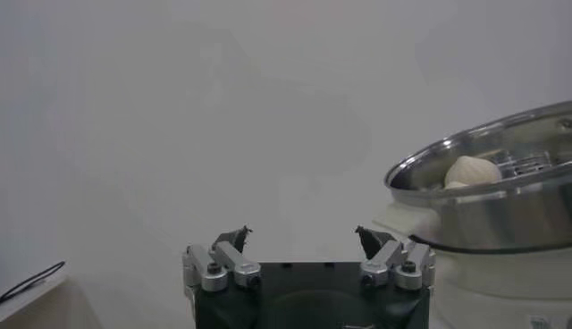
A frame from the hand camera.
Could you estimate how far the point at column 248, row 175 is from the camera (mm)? 633
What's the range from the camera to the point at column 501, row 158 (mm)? 460
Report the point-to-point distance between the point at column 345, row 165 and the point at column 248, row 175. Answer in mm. 217
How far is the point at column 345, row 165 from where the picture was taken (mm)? 660
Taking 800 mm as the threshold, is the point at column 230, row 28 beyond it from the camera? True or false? False
